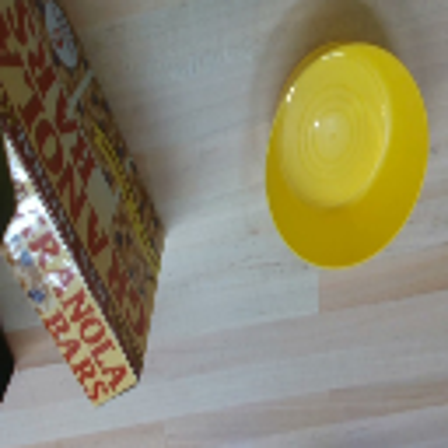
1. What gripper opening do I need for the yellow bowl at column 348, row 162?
I'd estimate 11.1 cm.
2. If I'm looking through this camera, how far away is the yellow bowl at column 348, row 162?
About 33.5 cm from the camera.
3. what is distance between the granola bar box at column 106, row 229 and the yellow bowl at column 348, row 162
Around 18.5 cm.
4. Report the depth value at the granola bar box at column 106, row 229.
Approximately 26.9 cm.
